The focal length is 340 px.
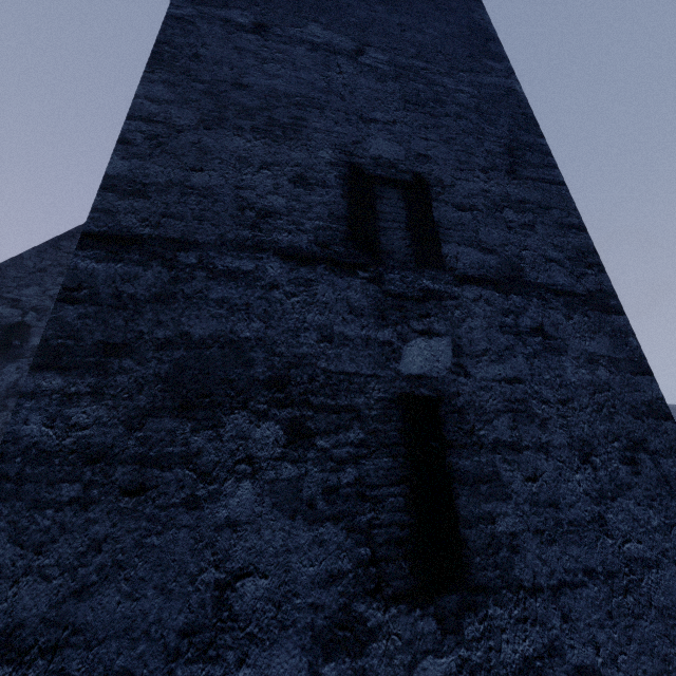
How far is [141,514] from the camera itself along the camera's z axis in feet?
4.19

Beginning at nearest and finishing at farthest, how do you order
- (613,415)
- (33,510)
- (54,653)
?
(54,653) → (33,510) → (613,415)

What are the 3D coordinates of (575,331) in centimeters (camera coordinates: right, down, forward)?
(152, -4, 216)

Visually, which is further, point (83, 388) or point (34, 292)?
point (34, 292)

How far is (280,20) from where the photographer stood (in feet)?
9.86

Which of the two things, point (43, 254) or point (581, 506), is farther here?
point (43, 254)

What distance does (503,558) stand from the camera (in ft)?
4.88

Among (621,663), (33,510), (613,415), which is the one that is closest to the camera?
(33,510)

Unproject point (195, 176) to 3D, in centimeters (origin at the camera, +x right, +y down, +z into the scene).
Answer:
(-86, -97, 204)

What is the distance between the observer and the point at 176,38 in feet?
8.45

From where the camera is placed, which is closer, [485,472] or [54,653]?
[54,653]

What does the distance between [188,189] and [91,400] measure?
4.20ft

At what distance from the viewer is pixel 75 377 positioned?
143cm

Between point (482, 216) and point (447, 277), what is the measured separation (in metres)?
0.70

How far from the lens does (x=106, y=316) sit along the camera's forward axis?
157 cm

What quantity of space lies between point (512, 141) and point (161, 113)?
2.82m

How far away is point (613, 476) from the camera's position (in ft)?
5.82

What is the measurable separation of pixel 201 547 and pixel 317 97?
3.01 meters

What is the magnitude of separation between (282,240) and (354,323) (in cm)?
66

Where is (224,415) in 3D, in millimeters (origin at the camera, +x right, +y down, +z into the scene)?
(-502, 343, 1493)

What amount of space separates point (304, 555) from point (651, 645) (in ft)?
5.15

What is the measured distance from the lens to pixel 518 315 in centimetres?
212

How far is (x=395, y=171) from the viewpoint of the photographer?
2457mm
